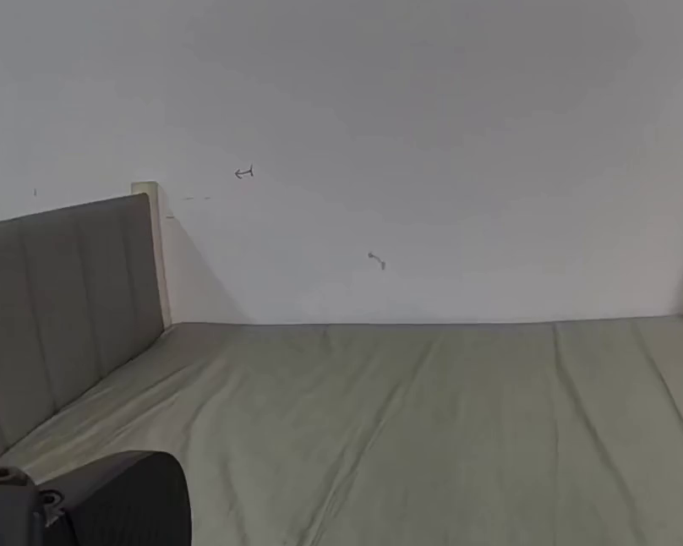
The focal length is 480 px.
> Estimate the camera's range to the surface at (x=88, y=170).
50.0 in.
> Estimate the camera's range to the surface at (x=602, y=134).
40.3 in.
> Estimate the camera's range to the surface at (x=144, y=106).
47.3 in.
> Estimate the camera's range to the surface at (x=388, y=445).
27.2 in.
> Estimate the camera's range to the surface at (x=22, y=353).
29.0 in.
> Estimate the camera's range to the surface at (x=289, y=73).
44.1 in.
